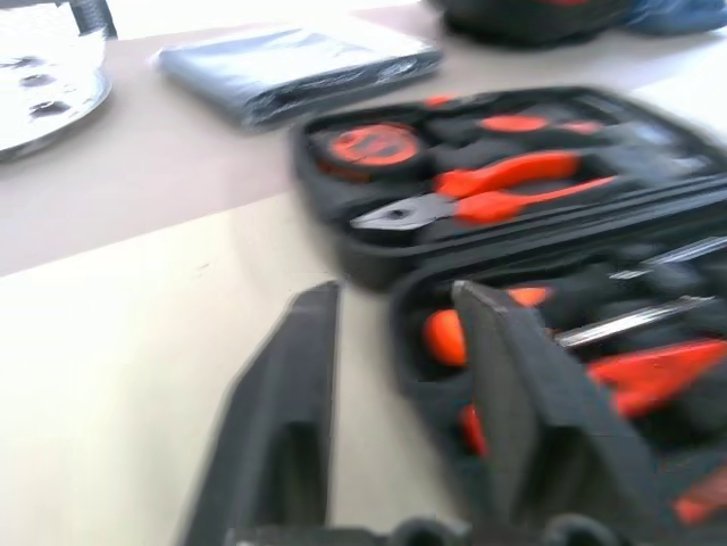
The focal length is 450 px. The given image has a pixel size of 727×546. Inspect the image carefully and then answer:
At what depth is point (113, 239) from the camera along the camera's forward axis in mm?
223

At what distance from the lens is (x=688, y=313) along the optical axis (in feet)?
0.537

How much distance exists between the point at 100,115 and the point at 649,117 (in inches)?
15.40

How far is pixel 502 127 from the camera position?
26.7cm

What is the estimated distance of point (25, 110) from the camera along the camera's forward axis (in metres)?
0.320

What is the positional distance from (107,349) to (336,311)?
13.2cm

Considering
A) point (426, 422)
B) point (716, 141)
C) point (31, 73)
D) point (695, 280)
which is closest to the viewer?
point (426, 422)

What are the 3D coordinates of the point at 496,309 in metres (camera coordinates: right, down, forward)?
(0.024, 0.007, 0.080)

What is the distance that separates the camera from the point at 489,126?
0.876ft

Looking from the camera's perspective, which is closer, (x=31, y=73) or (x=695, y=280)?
(x=695, y=280)

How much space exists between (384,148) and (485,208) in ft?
0.233

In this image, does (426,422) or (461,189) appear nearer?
(426,422)

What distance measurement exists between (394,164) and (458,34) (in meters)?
0.368

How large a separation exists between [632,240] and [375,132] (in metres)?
0.143

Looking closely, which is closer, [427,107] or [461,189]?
[461,189]

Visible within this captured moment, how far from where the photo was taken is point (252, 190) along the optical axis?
10.19 inches

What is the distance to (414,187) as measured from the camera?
0.227 m

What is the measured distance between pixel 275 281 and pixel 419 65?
31.0cm

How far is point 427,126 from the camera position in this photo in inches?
10.65

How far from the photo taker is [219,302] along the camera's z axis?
19.1 centimetres

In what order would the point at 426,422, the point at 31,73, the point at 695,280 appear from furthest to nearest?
the point at 31,73
the point at 695,280
the point at 426,422

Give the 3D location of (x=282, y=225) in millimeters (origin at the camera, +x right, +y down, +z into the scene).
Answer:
(-43, -25, 234)

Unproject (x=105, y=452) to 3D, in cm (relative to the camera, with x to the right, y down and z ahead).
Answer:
(-8.3, 5.7, 14.1)
